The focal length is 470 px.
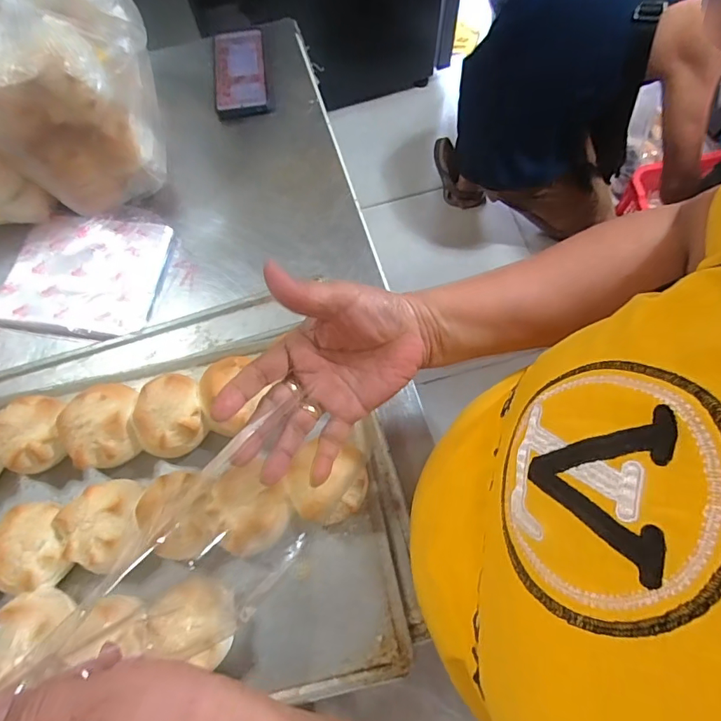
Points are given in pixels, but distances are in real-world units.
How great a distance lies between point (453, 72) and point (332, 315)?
1637 millimetres

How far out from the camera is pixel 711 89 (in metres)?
0.88

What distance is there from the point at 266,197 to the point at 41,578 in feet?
1.62

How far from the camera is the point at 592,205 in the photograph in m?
1.20

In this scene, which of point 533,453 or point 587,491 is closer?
point 587,491

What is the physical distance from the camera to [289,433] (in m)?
0.32

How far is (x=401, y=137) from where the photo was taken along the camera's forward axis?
1586 millimetres

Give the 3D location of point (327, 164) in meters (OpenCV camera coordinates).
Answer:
(-0.045, -0.265, 0.636)

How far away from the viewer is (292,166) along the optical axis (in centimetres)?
65.4

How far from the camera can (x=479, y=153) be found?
4.087 feet

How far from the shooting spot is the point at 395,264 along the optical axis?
4.255ft

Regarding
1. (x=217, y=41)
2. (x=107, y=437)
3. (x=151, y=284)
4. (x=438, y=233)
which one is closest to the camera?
(x=107, y=437)

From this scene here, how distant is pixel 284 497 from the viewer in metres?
0.43

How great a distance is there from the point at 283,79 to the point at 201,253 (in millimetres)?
299

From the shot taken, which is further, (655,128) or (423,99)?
(423,99)

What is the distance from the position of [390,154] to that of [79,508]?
4.834ft

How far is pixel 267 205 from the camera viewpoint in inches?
24.79

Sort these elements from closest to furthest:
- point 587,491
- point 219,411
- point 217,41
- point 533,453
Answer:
point 587,491
point 533,453
point 219,411
point 217,41

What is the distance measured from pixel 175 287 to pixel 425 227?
3.373 ft

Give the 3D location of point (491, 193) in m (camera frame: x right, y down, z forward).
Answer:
(0.339, -0.433, 1.219)

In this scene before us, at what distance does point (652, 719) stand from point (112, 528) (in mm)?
411

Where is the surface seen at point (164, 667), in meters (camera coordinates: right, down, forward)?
(-0.096, 0.150, 0.230)
